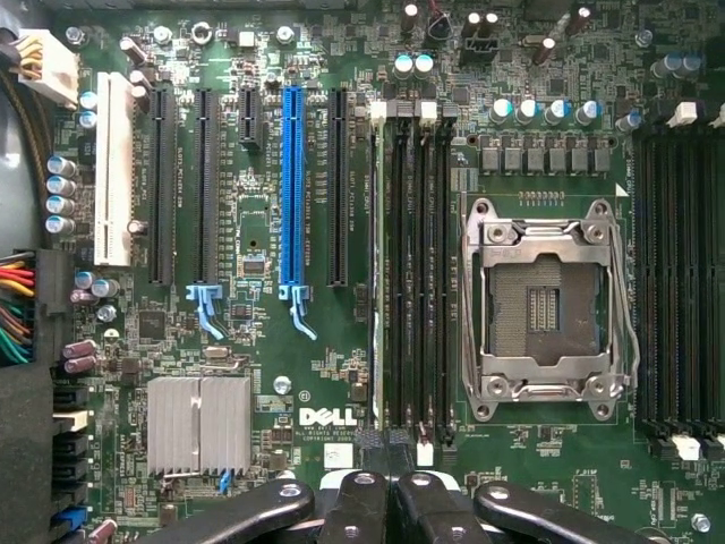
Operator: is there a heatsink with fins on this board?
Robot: Yes, there's a grey finned heatsink at the lower left.
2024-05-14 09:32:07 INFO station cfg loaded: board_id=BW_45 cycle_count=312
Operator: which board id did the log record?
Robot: BW_45
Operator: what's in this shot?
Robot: A green Dell motherboard seen from above, with an open CPU socket, memory slots, expansion slots and a grey heatsink, and black gripper fingers at the bottom edge.
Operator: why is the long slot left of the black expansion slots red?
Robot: It isn't red, that long slot at the left is white.
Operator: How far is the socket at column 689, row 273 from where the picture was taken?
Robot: Estimated at 208 mm.
